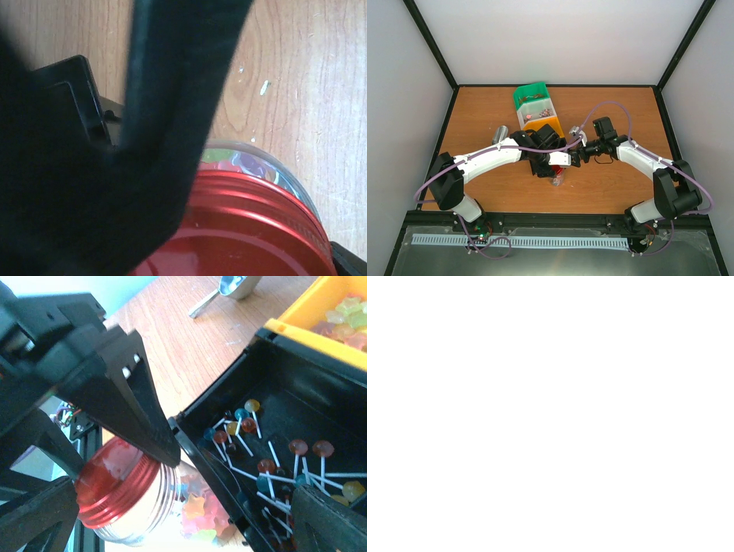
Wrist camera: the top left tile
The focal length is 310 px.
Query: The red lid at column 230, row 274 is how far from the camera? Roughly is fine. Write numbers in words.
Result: seventy-one millimetres
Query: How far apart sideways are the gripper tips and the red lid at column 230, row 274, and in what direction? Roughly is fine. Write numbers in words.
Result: four millimetres right
